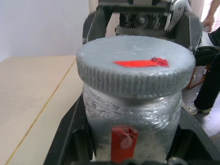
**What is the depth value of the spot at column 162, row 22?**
~12.2 centimeters

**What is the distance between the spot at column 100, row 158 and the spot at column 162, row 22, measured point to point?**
~12.0 centimeters

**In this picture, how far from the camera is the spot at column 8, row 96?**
~39.7 centimeters

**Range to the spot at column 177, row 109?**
~5.7 centimeters

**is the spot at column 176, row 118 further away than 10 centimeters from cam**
No

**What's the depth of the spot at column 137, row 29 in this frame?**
~13.6 centimeters

